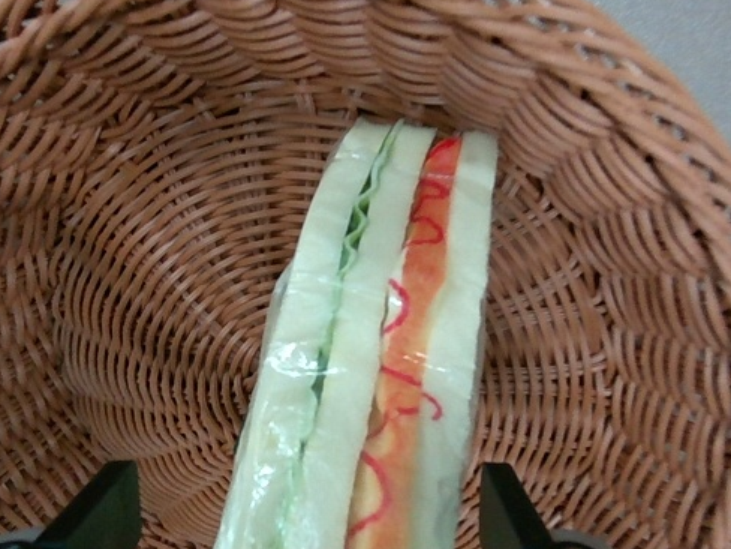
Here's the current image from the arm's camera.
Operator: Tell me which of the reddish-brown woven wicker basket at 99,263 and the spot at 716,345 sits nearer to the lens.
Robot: The spot at 716,345
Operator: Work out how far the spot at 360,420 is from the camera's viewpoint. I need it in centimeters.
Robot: 12.9 cm
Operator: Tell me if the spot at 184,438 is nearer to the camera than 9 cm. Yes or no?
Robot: No
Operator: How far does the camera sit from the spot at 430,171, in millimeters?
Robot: 166 mm
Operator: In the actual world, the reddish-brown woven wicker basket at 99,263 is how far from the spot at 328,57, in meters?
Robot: 0.117 m
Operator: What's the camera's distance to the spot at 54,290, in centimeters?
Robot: 22.8 cm
